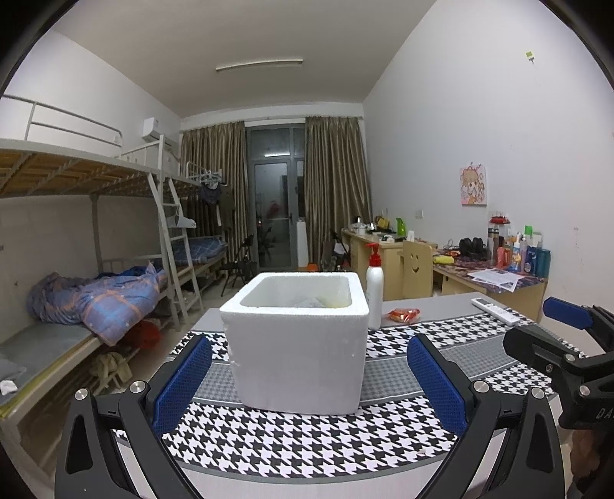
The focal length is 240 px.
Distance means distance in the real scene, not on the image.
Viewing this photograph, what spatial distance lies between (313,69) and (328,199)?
7.065 feet

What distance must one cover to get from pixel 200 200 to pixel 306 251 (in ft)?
6.820

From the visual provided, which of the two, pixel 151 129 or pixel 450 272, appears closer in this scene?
pixel 450 272

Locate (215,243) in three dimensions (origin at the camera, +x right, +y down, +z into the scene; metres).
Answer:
(-1.429, -0.369, 3.435)

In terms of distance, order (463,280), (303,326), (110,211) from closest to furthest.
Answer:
(303,326) → (463,280) → (110,211)

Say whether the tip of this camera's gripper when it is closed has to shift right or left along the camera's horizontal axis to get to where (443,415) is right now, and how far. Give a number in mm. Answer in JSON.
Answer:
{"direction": "right", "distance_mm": 52}

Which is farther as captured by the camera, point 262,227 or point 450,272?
point 262,227

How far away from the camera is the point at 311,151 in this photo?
142.88 inches

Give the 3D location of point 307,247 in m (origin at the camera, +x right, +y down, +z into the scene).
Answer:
(-0.022, -0.348, 4.012)

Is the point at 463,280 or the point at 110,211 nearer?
the point at 463,280

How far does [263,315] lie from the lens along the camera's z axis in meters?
0.250

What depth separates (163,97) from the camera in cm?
245.2

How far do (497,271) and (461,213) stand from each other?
796 mm

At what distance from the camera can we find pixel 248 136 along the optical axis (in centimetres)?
365.6

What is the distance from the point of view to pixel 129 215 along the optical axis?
7.592ft

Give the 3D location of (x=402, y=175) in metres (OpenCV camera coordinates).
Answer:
(1.124, -1.110, 2.525)

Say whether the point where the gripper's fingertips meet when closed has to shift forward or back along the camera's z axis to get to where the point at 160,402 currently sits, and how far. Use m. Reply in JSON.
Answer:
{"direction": "back", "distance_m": 0.070}

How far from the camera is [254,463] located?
0.650 feet

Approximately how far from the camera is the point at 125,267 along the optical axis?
198.4 cm

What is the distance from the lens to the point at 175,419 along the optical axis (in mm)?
65

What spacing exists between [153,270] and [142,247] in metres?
1.652

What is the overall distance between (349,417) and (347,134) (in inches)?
165.45

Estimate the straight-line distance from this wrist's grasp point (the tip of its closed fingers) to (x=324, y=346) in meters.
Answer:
0.134

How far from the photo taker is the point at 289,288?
0.410 metres

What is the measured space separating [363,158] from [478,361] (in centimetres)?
400.1

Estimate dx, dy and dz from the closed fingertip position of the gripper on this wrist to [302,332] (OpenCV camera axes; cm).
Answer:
(-0.7, 3.5, 11.9)

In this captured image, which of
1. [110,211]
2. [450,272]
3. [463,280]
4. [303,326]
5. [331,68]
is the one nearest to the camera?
[303,326]
